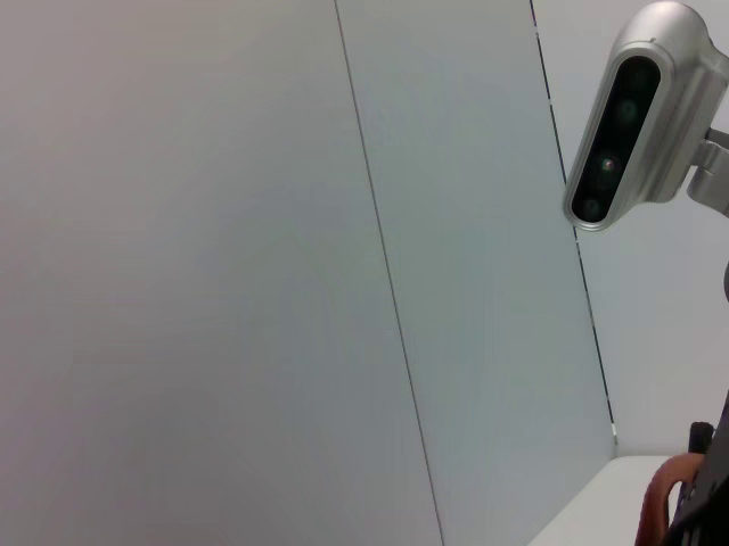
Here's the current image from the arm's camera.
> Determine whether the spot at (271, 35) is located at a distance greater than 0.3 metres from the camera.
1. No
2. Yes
2
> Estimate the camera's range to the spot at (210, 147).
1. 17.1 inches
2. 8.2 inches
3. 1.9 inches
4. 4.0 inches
1
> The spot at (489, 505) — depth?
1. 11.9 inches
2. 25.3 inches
2
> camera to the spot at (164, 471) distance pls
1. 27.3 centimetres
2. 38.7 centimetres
2
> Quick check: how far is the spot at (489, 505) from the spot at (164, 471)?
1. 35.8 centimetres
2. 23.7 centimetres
1
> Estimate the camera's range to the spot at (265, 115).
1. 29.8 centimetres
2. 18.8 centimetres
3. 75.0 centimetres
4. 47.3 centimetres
4
